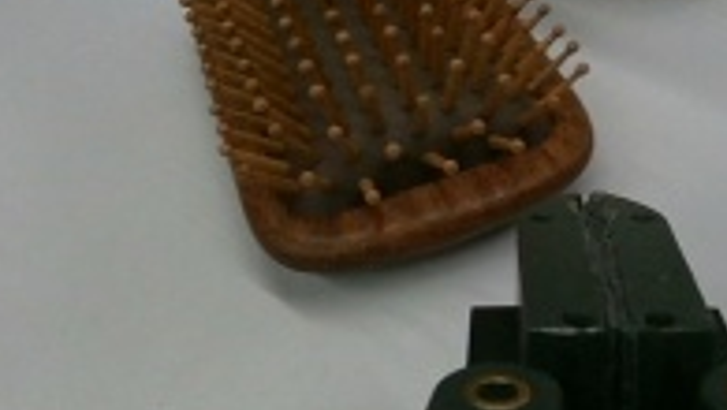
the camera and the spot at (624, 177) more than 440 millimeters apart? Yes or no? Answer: No
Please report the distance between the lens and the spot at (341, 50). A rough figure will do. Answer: 200 millimeters
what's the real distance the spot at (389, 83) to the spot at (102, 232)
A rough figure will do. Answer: 77 millimeters
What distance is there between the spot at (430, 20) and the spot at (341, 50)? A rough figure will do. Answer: 23 millimeters
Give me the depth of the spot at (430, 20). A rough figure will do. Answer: 196 millimeters
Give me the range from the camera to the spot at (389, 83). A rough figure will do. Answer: 191 millimeters
